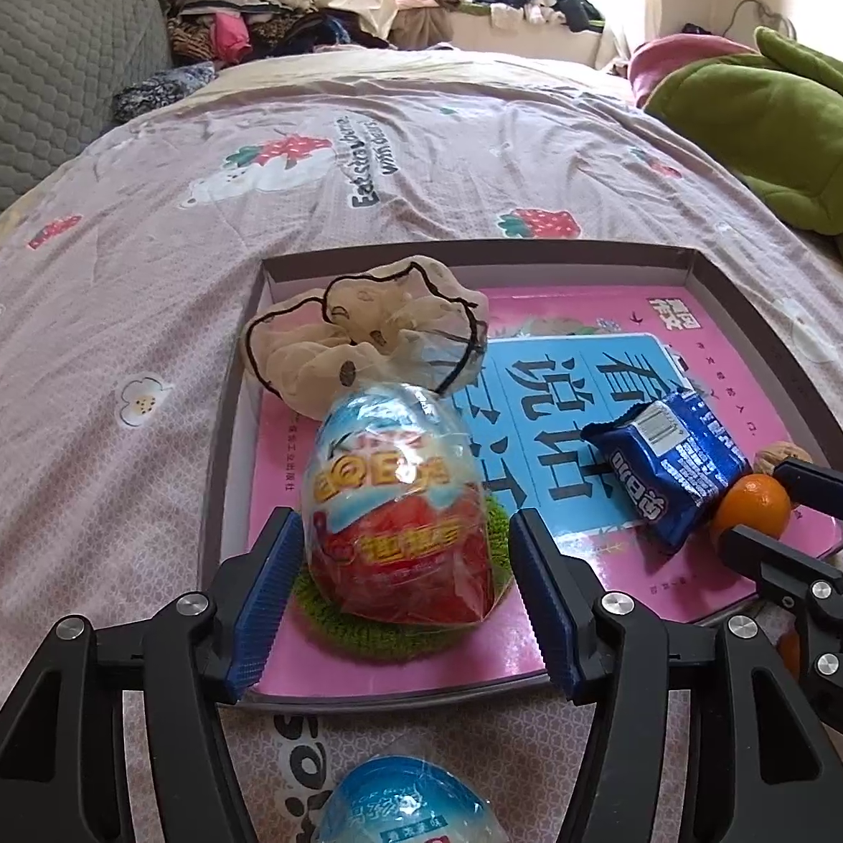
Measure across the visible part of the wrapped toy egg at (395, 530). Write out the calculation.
Real span ≈ 7.3 cm
Edge pixels: (377, 382), (408, 625)
Span in pixels = √((408 − 377)² + (625 − 382)²) = 245 px
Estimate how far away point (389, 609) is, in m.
0.113
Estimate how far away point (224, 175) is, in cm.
37.7
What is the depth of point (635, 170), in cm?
41.3
